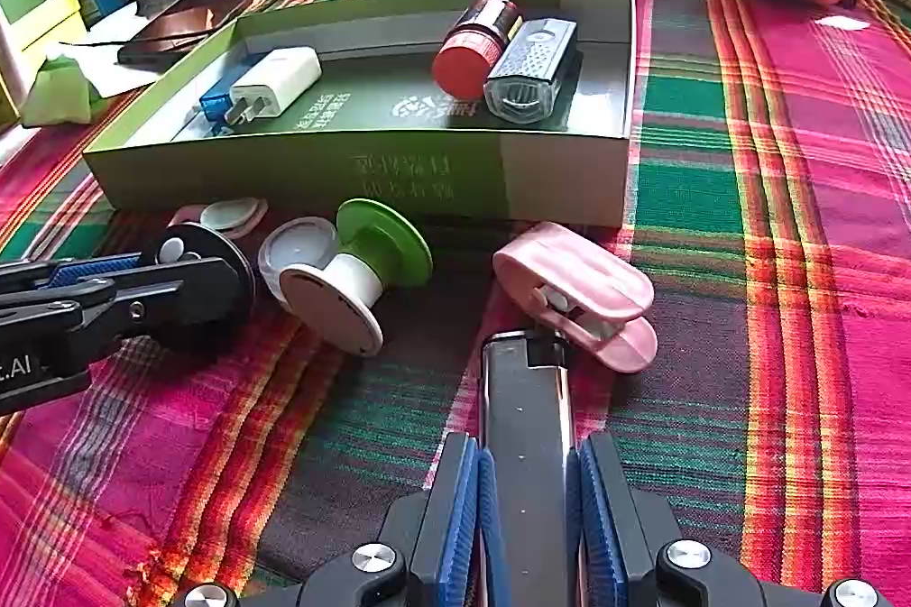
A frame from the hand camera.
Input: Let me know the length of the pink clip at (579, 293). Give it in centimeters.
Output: 4.7
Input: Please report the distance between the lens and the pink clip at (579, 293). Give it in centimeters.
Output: 13.2
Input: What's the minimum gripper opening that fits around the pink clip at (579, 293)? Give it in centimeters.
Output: 2.5
